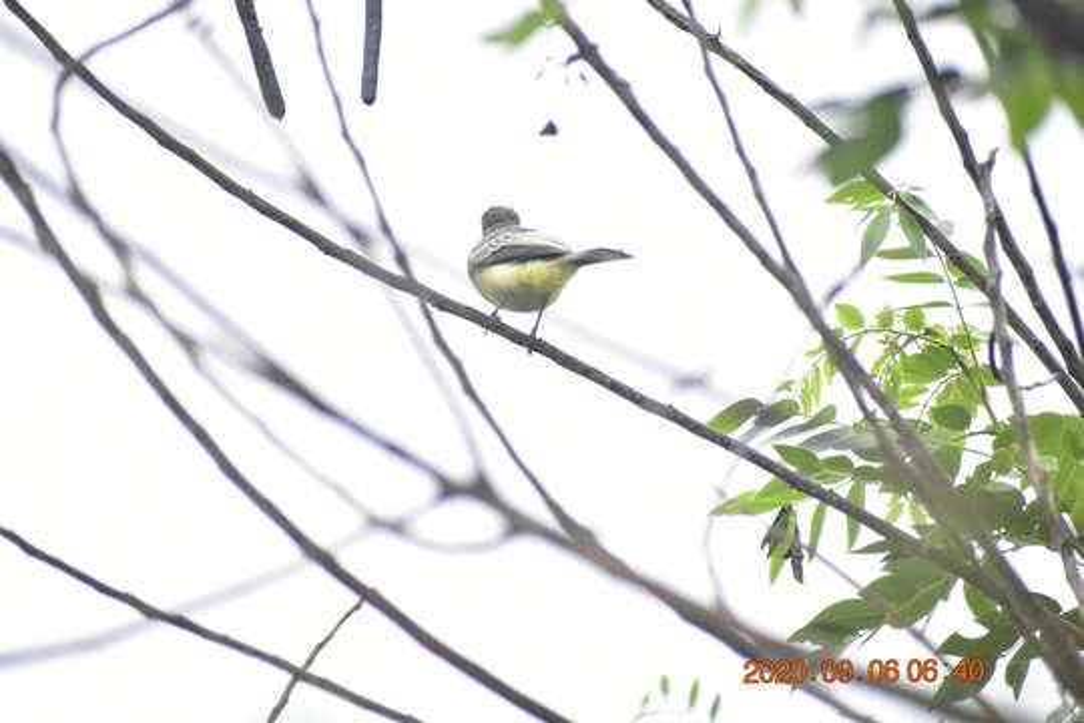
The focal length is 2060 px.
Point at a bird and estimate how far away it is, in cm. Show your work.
Position in the image: (524, 264)
Endpoints: (468, 258), (631, 258)
Size in pixels = 631 - 468 = 163 px
Actual size: about 12.5 cm
Depth = focal length * actual size / size in pixels = 2060 * 12.5 / 163 = 158.0 cm
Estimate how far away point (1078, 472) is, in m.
0.889
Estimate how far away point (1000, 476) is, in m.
0.892
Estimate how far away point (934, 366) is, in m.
0.960
